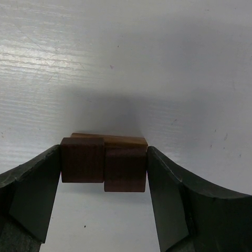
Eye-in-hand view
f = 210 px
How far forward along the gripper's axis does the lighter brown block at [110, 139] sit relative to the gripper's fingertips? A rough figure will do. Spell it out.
eleven millimetres
